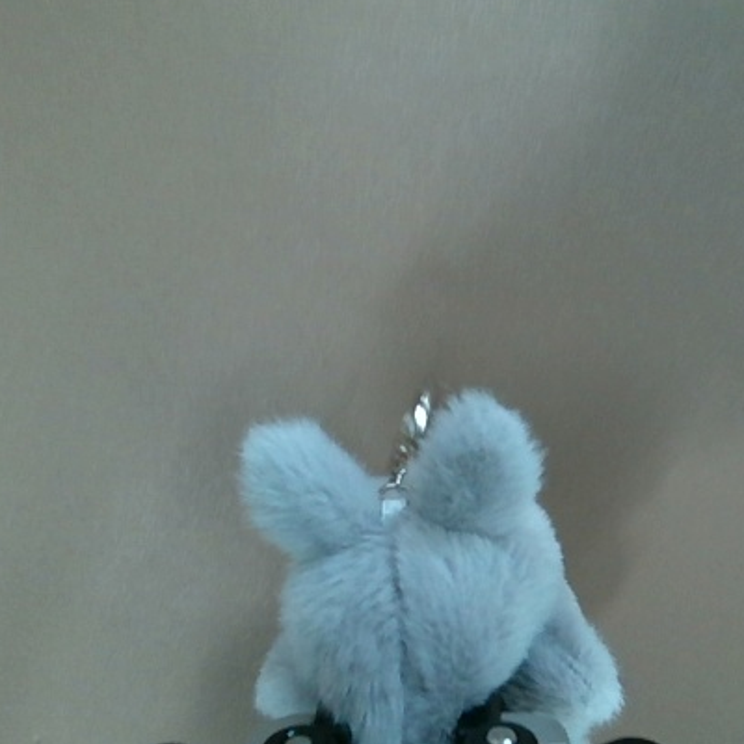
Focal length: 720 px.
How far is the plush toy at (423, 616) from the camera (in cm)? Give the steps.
Physical size ≈ 6.3 cm
Endpoints: (260, 674), (561, 569)
Size in the image = √((561 − 260)² + (674 − 569)²) = 319 px
Distance = focal length × physical size / size in the image = 720 × 6.3 / 319 = 14.2 cm
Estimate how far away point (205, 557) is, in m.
0.216
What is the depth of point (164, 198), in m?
0.191
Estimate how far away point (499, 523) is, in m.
0.137
